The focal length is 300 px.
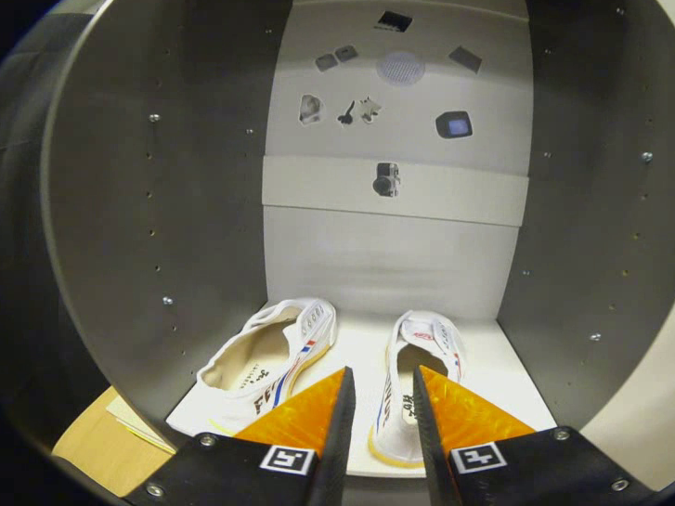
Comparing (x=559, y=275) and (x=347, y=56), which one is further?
(x=347, y=56)

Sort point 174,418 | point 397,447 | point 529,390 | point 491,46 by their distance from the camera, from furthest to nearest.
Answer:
point 491,46 → point 529,390 → point 174,418 → point 397,447

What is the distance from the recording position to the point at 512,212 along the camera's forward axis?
331 mm

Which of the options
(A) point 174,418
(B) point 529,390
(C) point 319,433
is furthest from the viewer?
(B) point 529,390

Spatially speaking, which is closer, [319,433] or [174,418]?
[319,433]

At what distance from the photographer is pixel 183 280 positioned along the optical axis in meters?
0.24

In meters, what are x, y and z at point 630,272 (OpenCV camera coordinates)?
(0.202, 0.018, 0.138)

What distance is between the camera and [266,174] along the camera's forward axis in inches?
14.61

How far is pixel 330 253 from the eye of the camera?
0.39 metres

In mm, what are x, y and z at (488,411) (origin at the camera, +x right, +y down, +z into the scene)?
(55, 71, 90)

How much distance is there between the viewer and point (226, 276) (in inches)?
12.53

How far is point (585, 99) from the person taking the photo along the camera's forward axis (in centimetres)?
17.7

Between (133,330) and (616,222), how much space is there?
0.37 metres

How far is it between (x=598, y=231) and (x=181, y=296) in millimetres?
362

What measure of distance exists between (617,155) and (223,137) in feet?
1.17

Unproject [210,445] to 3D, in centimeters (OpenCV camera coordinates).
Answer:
(-4.2, 6.8, 7.0)

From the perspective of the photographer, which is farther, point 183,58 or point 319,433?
point 183,58

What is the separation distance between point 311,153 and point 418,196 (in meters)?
0.14

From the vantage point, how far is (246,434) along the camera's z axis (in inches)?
3.37

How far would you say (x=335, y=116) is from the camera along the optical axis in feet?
1.12

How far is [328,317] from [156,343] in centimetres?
18.5

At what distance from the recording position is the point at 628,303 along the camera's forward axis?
136 mm

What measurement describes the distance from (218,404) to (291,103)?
0.38 meters
